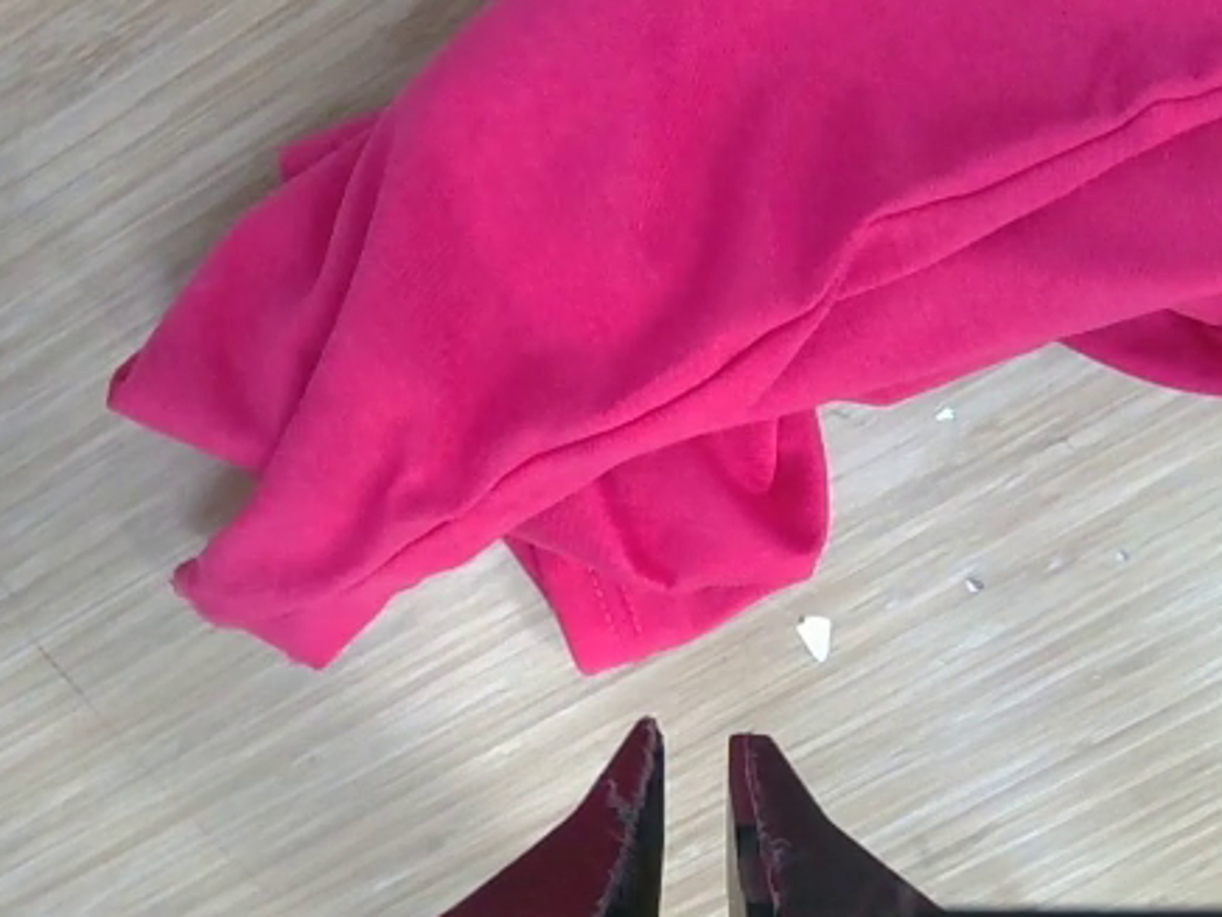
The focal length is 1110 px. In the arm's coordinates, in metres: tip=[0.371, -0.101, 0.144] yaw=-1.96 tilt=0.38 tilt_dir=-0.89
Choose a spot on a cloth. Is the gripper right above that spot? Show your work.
Cloth: pixel (727, 180)
Where the gripper would land: (623, 477)
Gap right in the image ~ 0.023 m
Gap up in the image ~ 0.055 m
Image right, in the arm's axes = (cos(yaw), sin(yaw)) = (cos(-1.96), sin(-1.96)) = (-0.379, -0.925)
Image up, in the arm's axes = (-sin(yaw), cos(yaw)) = (0.925, -0.379)
Move = gap right * image right + gap up * image up = 0.023 * (-0.379, -0.925) + 0.055 * (0.925, -0.379) = (0.042, -0.042) m
Goal = tip + move = (0.371, -0.101) + (0.042, -0.042) = (0.413, -0.143) m
Distance to move = sqrt(0.042**2 + (-0.042)**2) = 0.059 m
Lined up (within 0.02 m)? 0.059 >= 0.02, so no
